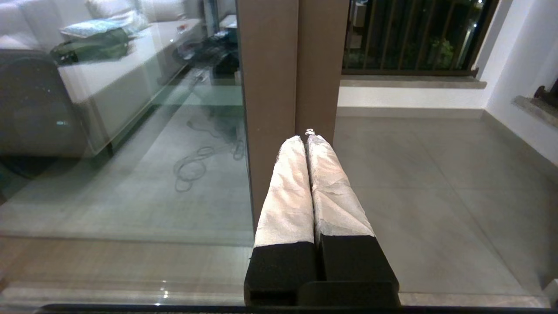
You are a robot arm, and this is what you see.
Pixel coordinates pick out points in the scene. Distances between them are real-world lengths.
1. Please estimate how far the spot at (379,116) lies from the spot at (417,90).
Close to 369 millimetres.
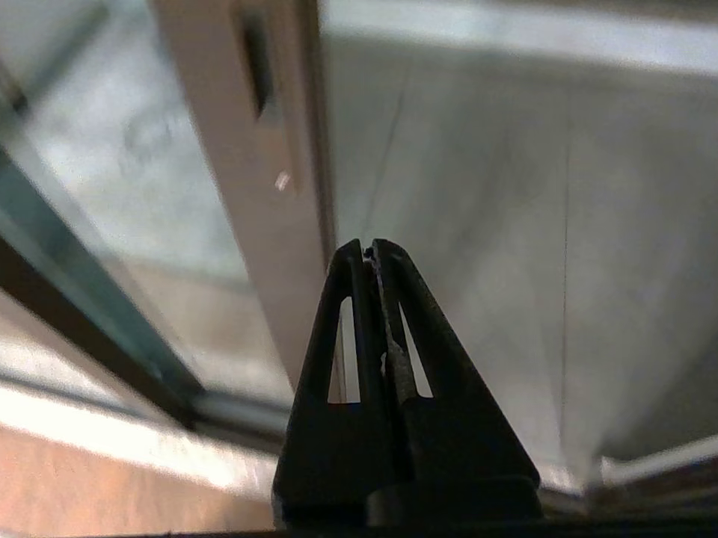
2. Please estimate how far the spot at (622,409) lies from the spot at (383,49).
Close to 1457 millimetres.
